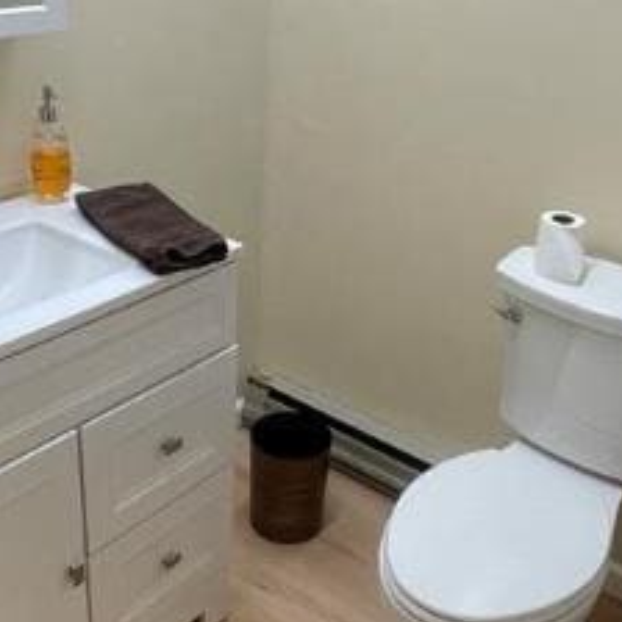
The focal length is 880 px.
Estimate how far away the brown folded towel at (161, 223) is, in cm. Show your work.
Opposite edges: (76, 195), (227, 257)
Actual size ≈ 27.6 cm
Size in pixels = √((227 − 76)² + (257 − 195)²) = 163 px
Depth = focal length × actual size ÷ size in pixels = 880 × 27.6 ÷ 163 = 149.0 cm
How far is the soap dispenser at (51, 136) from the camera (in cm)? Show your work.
Opposite edges: (48, 84), (48, 201)
Actual size ≈ 22.0 cm
Size in pixels = 201 − 84 = 117 px
Depth = focal length × actual size ÷ size in pixels = 880 × 22.0 ÷ 117 = 165.5 cm
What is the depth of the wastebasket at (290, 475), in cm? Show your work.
Opposite edges: (289, 406), (289, 545)
Actual size ≈ 31.9 cm
Size in pixels = 545 − 406 = 139 px
Depth = focal length × actual size ÷ size in pixels = 880 × 31.9 ÷ 139 = 202.0 cm
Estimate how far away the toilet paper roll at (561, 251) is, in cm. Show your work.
Opposite edges: (561, 209), (562, 284)
Actual size ≈ 13.9 cm
Size in pixels = √((562 − 561)² + (284 − 209)²) = 75 px
Depth = focal length × actual size ÷ size in pixels = 880 × 13.9 ÷ 75 = 163.1 cm
